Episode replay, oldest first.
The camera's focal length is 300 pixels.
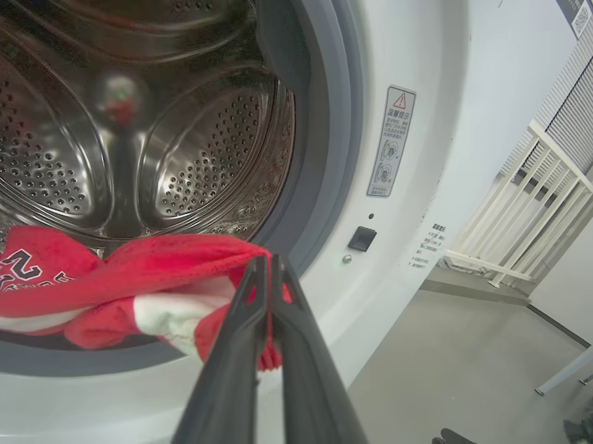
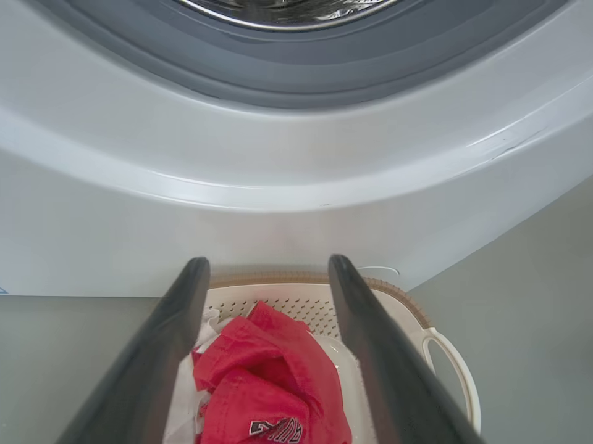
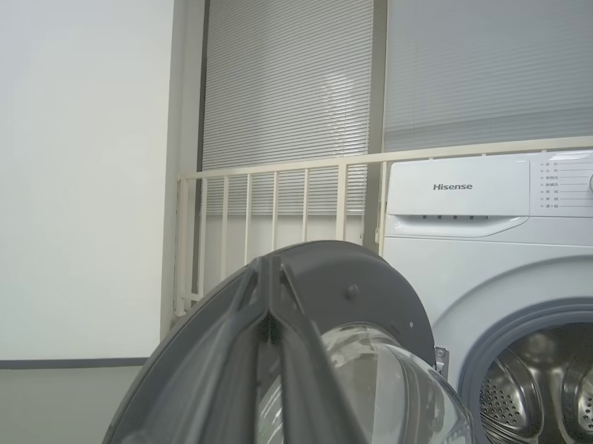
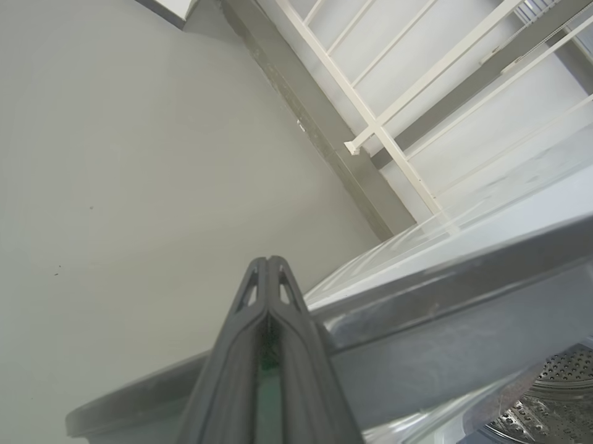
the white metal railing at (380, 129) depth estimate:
121.0 cm
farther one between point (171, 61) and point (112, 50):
point (171, 61)
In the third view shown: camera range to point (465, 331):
49.2 cm
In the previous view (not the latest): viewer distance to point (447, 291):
50.2 cm
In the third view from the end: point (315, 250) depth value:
28.6 cm
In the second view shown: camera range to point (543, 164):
22.7 cm
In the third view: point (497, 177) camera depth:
47.3 cm
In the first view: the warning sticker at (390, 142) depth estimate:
22.3 cm
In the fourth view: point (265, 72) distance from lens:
128.6 cm
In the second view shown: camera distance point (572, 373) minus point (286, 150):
34.5 cm
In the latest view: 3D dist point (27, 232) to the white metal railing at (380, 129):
115.3 cm
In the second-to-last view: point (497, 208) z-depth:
46.6 cm
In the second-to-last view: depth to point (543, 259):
44.3 cm
